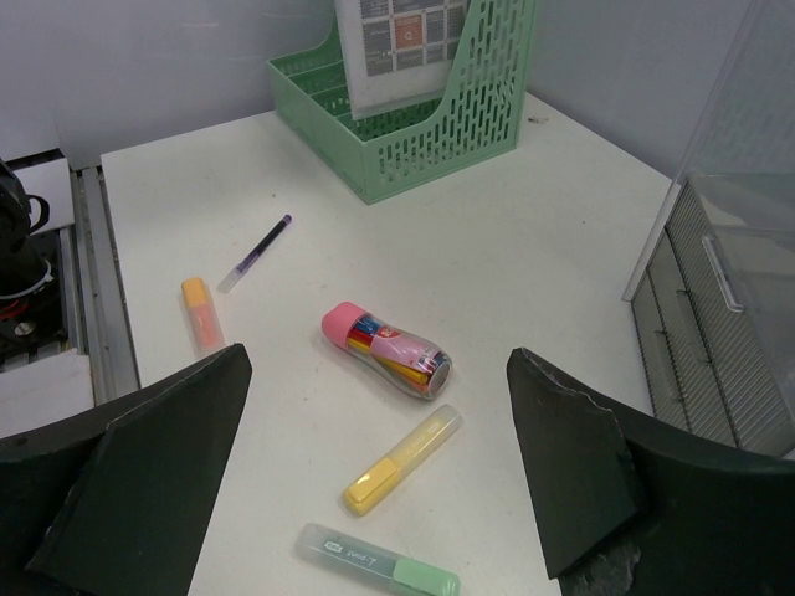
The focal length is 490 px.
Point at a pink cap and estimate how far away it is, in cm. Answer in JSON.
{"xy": [340, 319], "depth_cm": 46.0}
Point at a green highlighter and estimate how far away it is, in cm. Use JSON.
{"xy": [404, 576], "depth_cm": 32.9}
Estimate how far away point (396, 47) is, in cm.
59.1
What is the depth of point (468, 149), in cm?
67.9
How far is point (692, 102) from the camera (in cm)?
61.0
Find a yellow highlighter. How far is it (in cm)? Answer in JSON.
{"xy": [377, 483], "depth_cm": 37.3}
